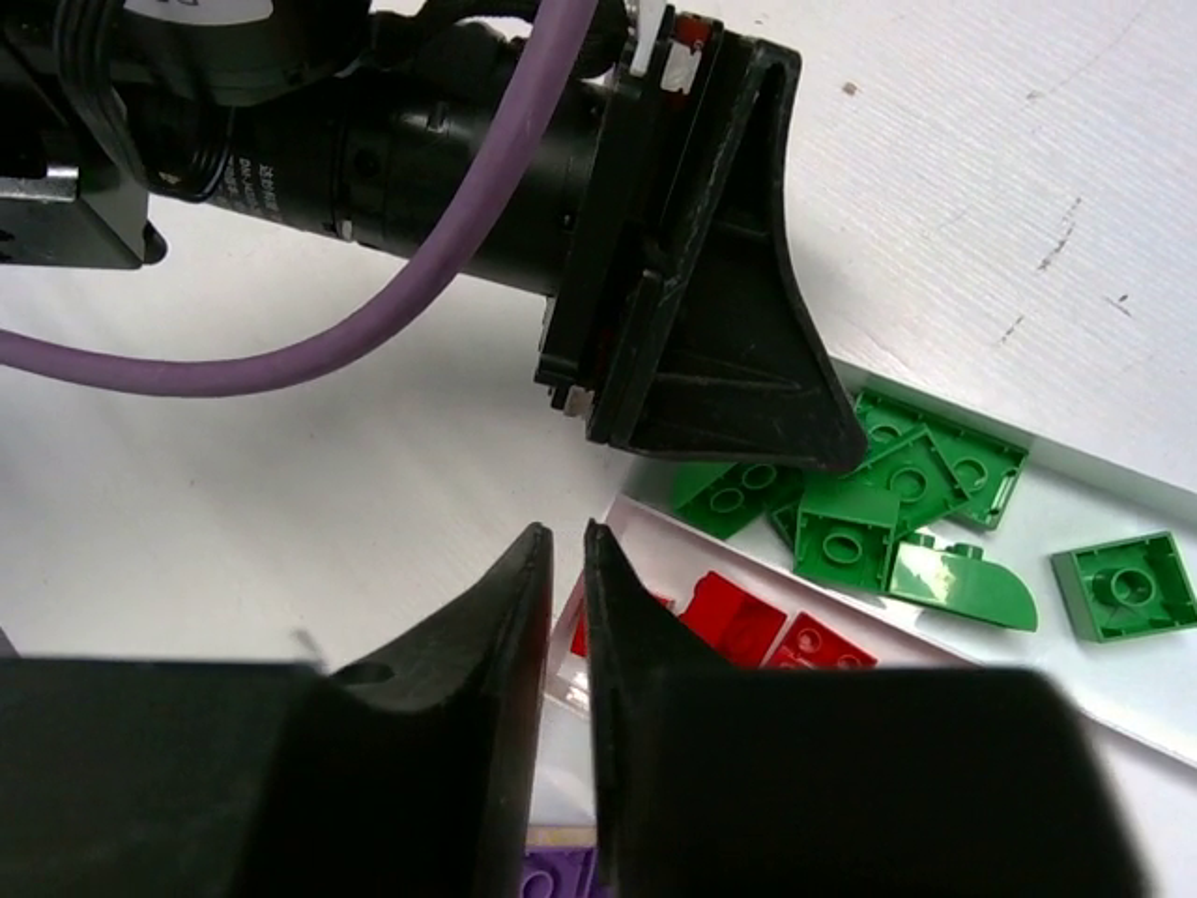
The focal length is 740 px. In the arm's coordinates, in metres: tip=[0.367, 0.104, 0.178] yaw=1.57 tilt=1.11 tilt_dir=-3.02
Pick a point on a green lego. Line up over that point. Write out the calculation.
Green lego: pixel (954, 580)
Spot straight below the gripper: (674, 578)
Gap right in the picture: about 0.100 m
Gap up in the picture: about -0.004 m
Picture right, in the arm's axes = (cos(yaw), sin(yaw)) = (cos(1.57), sin(1.57)) = (0.001, 1.000)
Picture up, in the arm's axes = (-sin(yaw), cos(yaw)) = (-1.000, 0.001)
Move = gap right * picture right + gap up * picture up = 0.100 * (0.001, 1.000) + (-0.004) * (-1.000, 0.001) = (0.004, 0.100) m
Target = tip + move = (0.367, 0.104) + (0.004, 0.100) = (0.371, 0.204) m
Distance to move = sqrt(0.004^2 + 0.100^2) = 0.100 m
Lined up before the move (within 0.02 m)? 0.100 >= 0.02, so no
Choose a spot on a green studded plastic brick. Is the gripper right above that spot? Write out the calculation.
Green studded plastic brick: pixel (1128, 588)
Spot straight below the gripper: (674, 578)
Gap right in the picture: about 0.160 m
Gap up in the picture: about -0.006 m
Picture right, in the arm's axes = (cos(yaw), sin(yaw)) = (cos(1.57), sin(1.57)) = (0.001, 1.000)
Picture up, in the arm's axes = (-sin(yaw), cos(yaw)) = (-1.000, 0.001)
Move = gap right * picture right + gap up * picture up = 0.160 * (0.001, 1.000) + (-0.006) * (-1.000, 0.001) = (0.006, 0.160) m
Target = tip + move = (0.367, 0.104) + (0.006, 0.160) = (0.373, 0.264) m
Distance to move = sqrt(0.006^2 + 0.160^2) = 0.160 m
Lined up (within 0.02 m)? 0.160 >= 0.02, so no
